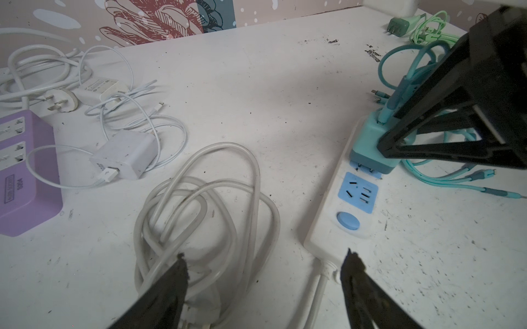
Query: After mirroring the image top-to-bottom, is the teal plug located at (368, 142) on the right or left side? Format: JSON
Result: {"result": "right"}
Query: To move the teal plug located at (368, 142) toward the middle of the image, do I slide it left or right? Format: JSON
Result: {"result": "left"}
